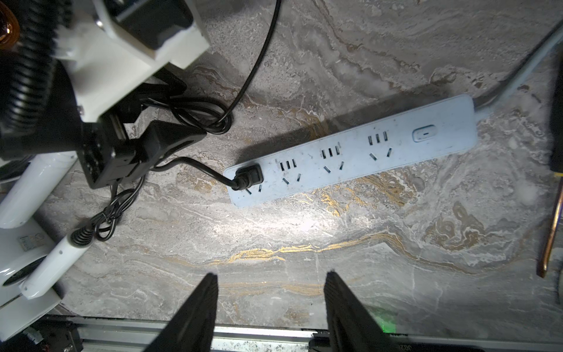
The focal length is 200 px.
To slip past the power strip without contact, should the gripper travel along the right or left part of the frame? Left
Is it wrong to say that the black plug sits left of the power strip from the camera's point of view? No
